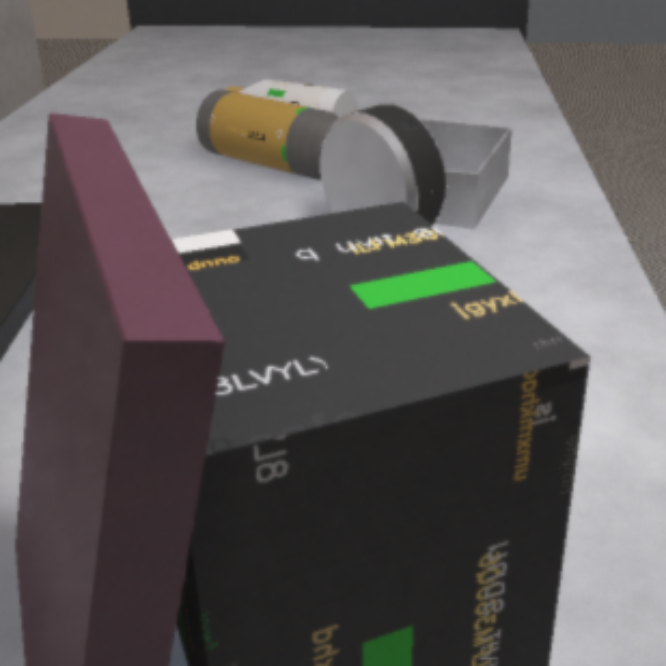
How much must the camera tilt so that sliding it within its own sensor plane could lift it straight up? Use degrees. 31°
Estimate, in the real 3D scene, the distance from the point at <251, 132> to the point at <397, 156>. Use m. 0.189 meters
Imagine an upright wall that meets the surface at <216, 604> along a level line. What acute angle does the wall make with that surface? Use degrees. 0°
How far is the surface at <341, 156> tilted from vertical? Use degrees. 0°
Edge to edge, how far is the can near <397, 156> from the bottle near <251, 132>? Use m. 0.033 meters
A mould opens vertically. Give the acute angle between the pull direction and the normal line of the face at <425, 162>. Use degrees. 64°
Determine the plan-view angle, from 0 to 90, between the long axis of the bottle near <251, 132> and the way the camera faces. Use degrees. 51°
